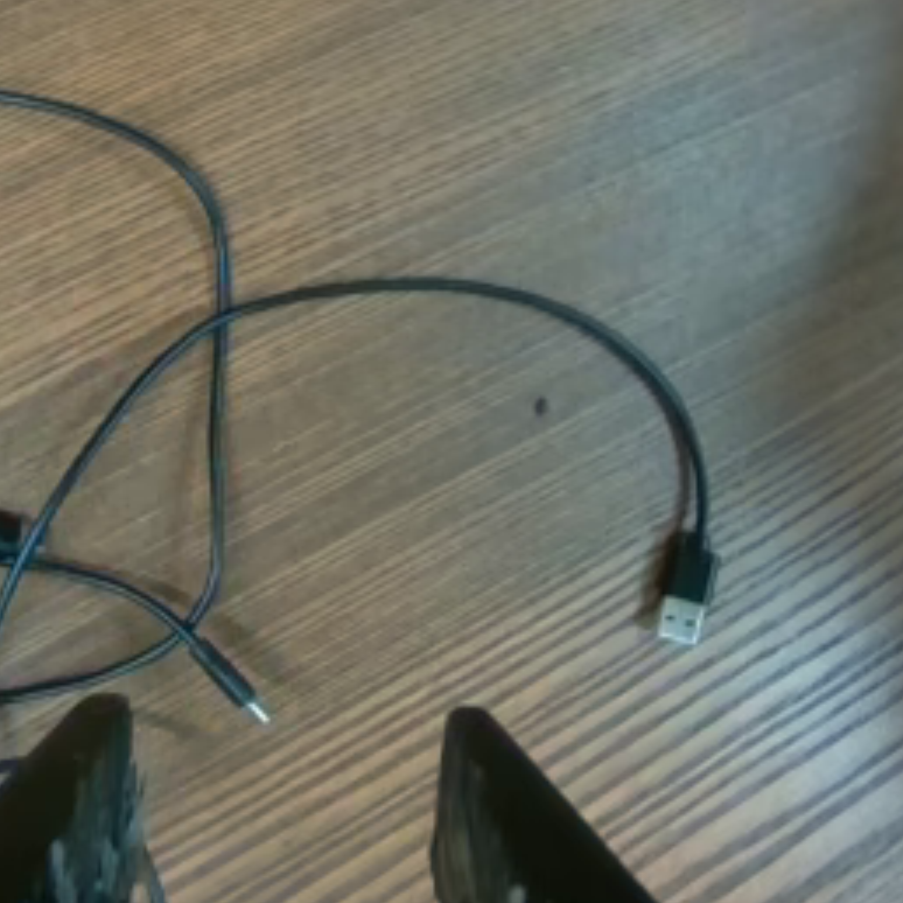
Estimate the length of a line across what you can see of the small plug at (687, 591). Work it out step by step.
Actual size ≈ 3.3 cm
Endpoints: (679, 641), (696, 537)
Size in the image = √((696 - 679)² + (641 - 537)²) = 105 px
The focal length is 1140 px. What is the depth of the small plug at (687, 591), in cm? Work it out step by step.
Distance from the camera = focal length · actual size / size in the image = 1140 · 3.3 / 105 = 35.8 cm
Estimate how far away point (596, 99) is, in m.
0.362
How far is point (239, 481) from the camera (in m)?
0.331
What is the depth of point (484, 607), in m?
0.348
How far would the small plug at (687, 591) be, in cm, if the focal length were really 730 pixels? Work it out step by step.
Distance from the camera = focal length · actual size / size in the image = 730 · 3.3 / 105 = 22.9 cm
